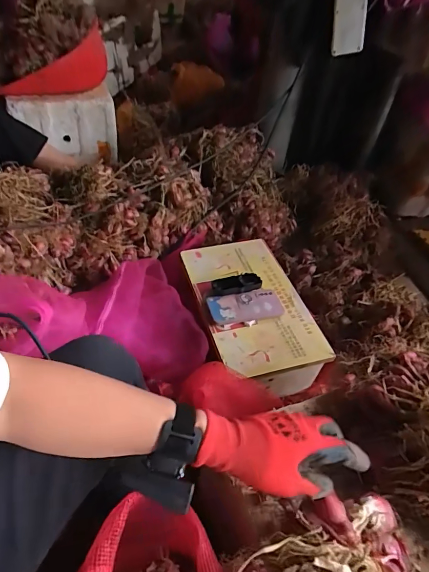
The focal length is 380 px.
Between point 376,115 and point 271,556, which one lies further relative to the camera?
point 376,115

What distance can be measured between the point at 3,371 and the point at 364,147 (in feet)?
4.940

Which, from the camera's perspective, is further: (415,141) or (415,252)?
(415,141)

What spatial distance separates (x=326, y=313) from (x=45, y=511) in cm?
84.4

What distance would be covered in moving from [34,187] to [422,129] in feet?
4.619

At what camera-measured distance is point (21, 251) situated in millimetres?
909

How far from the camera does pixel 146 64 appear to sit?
2.146 metres

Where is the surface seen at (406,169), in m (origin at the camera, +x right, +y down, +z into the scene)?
(0.743, -0.445, 1.631)

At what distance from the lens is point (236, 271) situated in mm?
952

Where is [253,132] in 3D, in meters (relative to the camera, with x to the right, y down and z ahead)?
(0.132, -0.539, 1.435)

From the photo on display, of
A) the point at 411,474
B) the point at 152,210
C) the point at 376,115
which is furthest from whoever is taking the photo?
the point at 376,115

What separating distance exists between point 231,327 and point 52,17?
3.706 ft

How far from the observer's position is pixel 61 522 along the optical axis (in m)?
0.360

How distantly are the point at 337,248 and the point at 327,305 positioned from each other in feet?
0.830

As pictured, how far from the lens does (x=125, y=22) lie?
180.1 centimetres

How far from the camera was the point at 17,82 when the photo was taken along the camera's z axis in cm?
129.8

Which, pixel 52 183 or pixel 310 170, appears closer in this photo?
pixel 52 183

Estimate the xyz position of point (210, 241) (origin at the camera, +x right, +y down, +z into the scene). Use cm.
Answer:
(-1.6, -12.3, 111.4)

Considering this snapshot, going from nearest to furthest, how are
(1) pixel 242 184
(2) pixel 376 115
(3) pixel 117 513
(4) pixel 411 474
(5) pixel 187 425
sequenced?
(5) pixel 187 425 → (3) pixel 117 513 → (4) pixel 411 474 → (1) pixel 242 184 → (2) pixel 376 115

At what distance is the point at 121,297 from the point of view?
2.949 feet

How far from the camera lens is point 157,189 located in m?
1.069

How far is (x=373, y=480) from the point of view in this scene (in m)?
0.481

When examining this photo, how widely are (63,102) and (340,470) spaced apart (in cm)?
145.2
